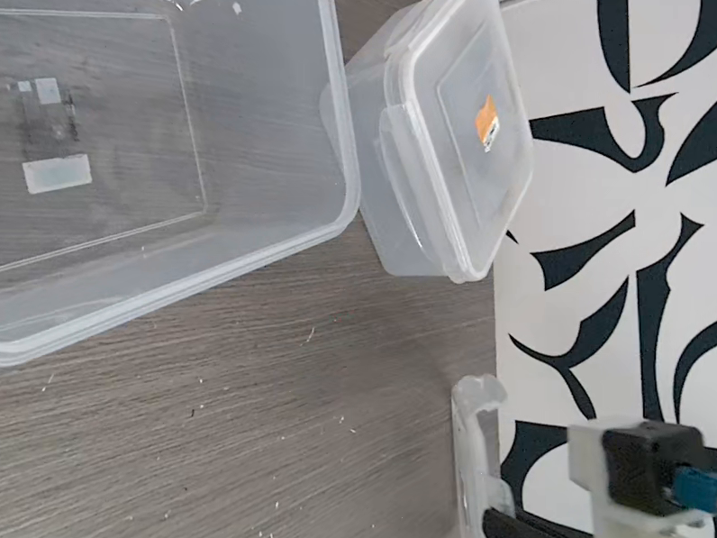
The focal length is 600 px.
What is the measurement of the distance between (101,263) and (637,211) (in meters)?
0.574

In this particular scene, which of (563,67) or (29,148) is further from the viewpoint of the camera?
(563,67)

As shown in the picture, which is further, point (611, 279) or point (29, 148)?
point (611, 279)

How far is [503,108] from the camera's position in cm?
52.3

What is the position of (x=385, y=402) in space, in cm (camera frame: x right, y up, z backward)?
(1.9, -10.5, -51.8)

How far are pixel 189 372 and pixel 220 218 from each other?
91 millimetres

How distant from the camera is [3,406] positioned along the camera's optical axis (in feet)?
0.810

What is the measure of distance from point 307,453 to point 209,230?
171 millimetres

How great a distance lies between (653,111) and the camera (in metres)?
0.685

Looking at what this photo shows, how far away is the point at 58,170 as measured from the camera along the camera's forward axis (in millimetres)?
277

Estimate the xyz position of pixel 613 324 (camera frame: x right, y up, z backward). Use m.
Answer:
(0.262, -0.057, -0.704)

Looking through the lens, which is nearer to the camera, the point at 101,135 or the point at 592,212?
the point at 101,135

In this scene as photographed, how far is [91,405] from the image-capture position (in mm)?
285

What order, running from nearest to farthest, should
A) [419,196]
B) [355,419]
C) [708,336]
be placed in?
1. [419,196]
2. [355,419]
3. [708,336]

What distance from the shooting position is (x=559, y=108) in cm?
73.2

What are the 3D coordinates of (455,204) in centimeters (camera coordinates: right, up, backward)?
(6.4, 4.2, -45.1)

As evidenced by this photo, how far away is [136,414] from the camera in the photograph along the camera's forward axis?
12.12 inches

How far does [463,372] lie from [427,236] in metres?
0.232

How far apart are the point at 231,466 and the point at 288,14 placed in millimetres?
245

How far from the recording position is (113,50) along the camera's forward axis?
30.7 centimetres

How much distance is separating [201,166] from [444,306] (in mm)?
328

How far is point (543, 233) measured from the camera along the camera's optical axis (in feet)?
2.441

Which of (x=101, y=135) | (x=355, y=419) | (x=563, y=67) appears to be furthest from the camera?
(x=563, y=67)
